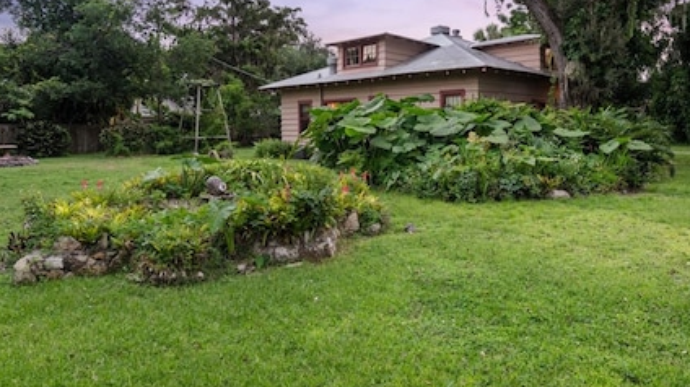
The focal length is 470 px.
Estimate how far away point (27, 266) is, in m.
3.32
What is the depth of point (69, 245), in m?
3.57
